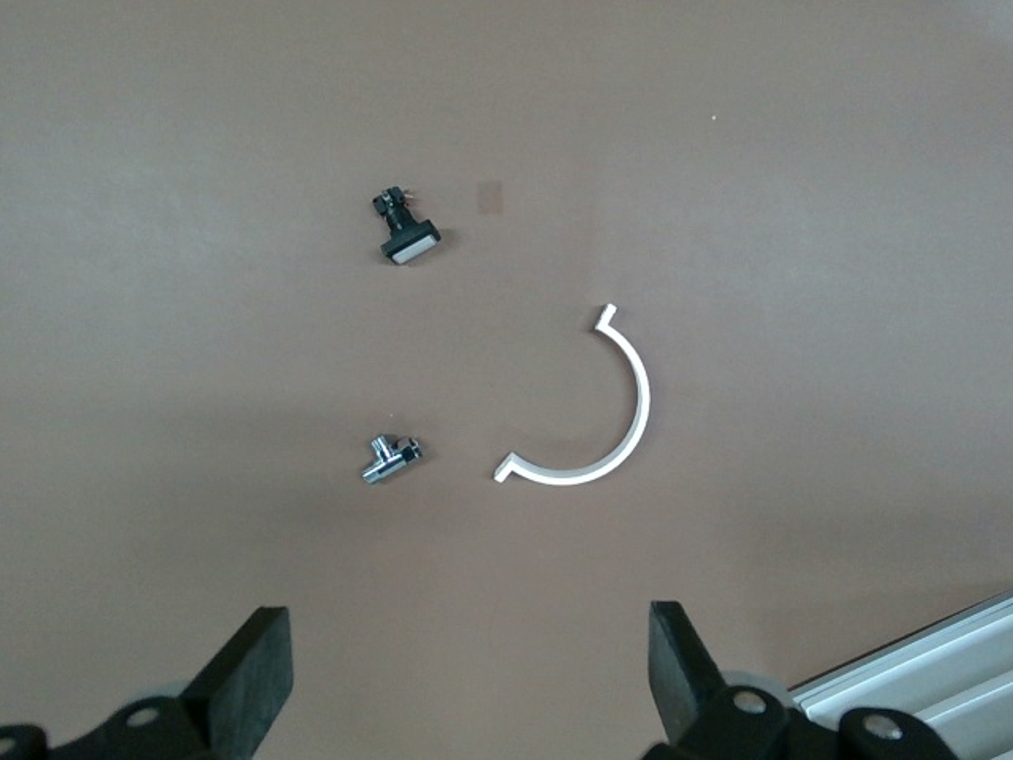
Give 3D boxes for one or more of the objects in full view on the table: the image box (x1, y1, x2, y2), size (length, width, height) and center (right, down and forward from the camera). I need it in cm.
1. metal pipe fitting: [362, 435, 423, 484]; [6.1, 3.5, 1.7]; [-11.3, 7.0, 58.4] cm
2. white curved handle: [494, 304, 651, 486]; [19.1, 9.5, 1.7]; [8.0, 3.5, 57.4] cm

